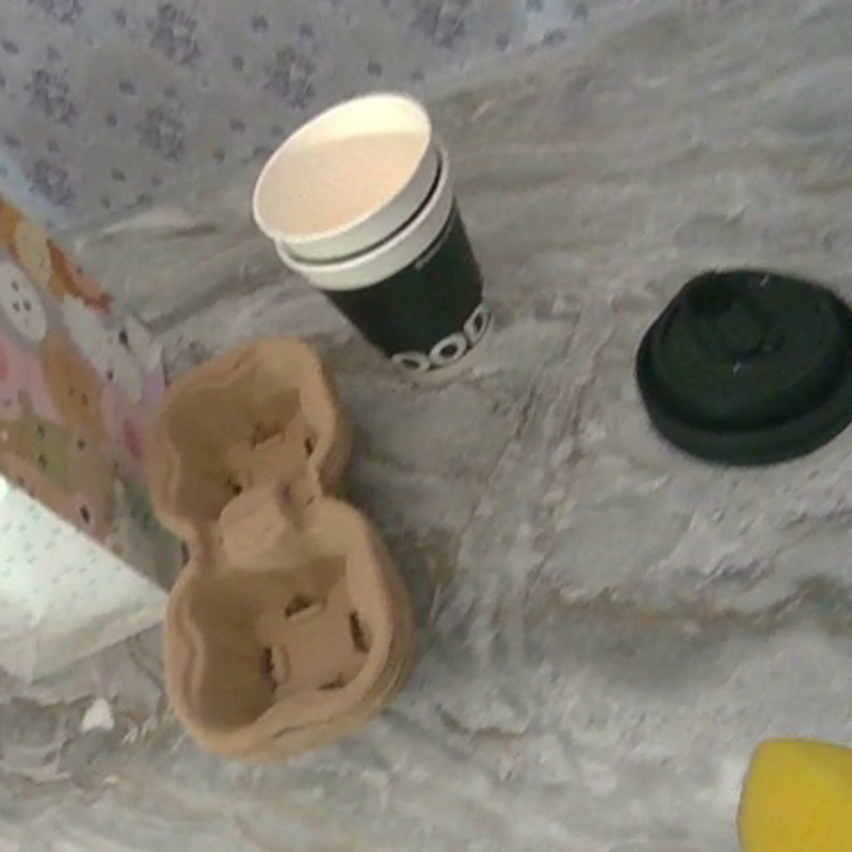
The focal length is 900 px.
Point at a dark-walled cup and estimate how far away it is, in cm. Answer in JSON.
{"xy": [419, 302], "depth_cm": 41.6}
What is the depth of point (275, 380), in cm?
47.7
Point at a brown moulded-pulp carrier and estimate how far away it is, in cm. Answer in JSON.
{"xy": [275, 553], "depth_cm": 40.5}
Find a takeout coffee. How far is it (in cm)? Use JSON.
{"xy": [343, 156], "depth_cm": 42.6}
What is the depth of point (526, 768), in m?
0.35
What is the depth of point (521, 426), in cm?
43.5
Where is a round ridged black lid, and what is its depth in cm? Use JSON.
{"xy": [750, 366], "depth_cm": 35.8}
